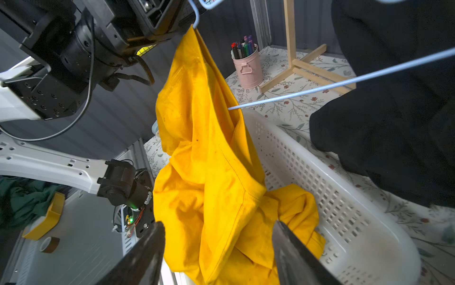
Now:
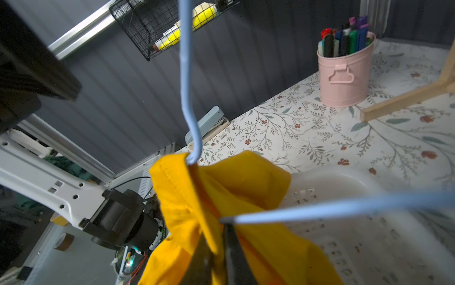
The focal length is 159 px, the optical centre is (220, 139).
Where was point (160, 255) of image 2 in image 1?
[162, 176]
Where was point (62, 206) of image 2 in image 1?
[80, 173]
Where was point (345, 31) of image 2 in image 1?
[242, 44]
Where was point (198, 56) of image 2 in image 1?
[152, 64]
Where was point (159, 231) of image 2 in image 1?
[149, 192]
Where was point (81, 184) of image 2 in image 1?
[87, 160]
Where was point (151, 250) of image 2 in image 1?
[146, 204]
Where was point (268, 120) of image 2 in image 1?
hidden
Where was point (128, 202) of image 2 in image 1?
[125, 168]
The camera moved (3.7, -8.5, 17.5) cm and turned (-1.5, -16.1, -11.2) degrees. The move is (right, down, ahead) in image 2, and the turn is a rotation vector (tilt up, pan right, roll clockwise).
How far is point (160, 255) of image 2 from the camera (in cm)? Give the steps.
In image 1: (162, 176)
Lens distortion: small, but non-square pixels can throw off triangulation
Estimated depth: about 19.7 cm
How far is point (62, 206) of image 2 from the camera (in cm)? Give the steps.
In image 1: (80, 173)
Lens distortion: small, but non-square pixels can throw off triangulation
Estimated depth: about 24.3 cm
